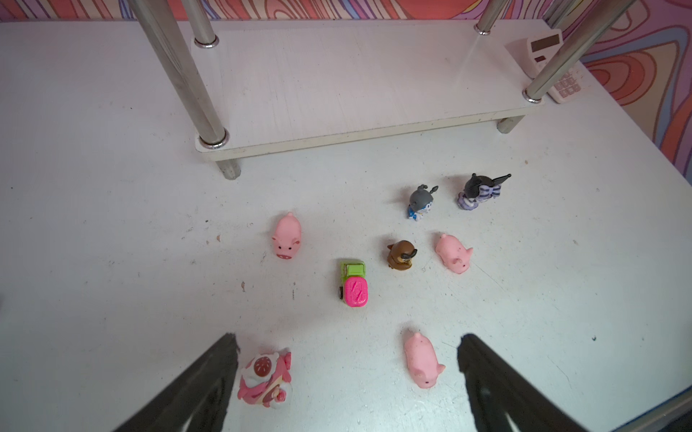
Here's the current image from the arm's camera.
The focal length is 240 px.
Operator: Put a dot at the midpoint of the pig located at (422, 361) and the pink bear located at (264, 377): is the pig located at (422, 361) to the dot's right or left?
Options: right | left
Robot: right
Operator: If this image were shown on a transparent display and viewed from its back, is the pig located at (422, 361) to the left or right of the pink bear located at (264, 377)?
Options: right | left
Robot: left
